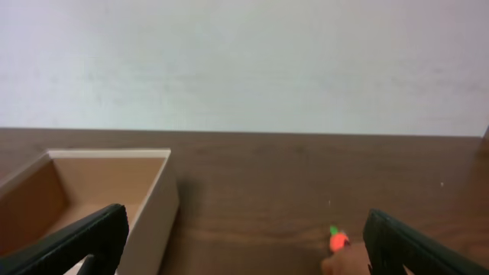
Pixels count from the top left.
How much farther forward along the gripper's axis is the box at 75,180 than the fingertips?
24.0 cm.
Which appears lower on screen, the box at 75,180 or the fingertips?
The fingertips.
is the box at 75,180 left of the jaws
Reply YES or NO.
YES.
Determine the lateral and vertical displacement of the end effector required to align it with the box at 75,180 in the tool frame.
25.7 cm left, 14.6 cm down.
